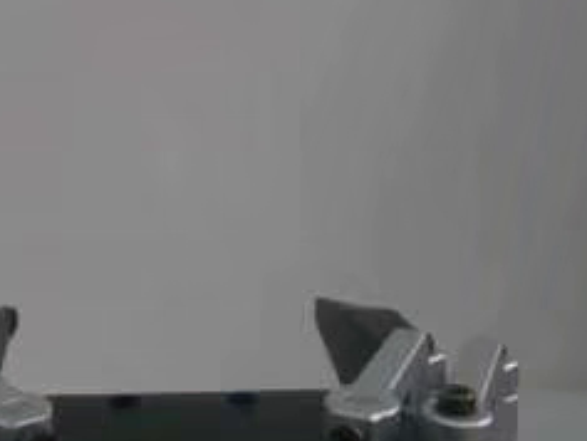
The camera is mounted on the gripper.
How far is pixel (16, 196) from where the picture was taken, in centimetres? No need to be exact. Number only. 51
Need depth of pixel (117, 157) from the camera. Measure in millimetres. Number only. 516
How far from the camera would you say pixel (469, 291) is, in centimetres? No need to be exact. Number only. 58
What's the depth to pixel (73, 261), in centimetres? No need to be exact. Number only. 52
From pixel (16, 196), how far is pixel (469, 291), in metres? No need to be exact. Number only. 0.31
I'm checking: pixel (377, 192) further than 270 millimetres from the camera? Yes.
